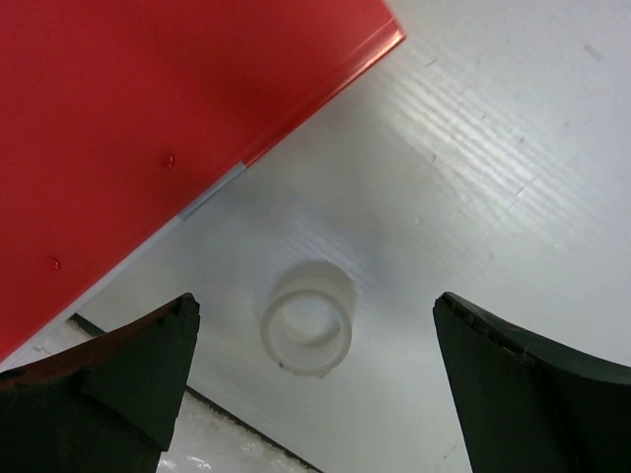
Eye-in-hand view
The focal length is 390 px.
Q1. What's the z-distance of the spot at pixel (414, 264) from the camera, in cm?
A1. I'd say 19.7 cm.

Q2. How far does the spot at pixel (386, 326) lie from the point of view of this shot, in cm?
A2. About 21.0 cm from the camera.

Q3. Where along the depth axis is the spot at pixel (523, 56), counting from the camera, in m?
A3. That's 0.162 m.

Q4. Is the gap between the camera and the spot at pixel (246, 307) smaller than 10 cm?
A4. no

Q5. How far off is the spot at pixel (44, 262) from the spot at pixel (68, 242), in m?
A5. Straight line: 0.019 m.

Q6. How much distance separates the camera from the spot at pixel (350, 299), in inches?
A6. The spot at pixel (350, 299) sits about 8.1 in away.

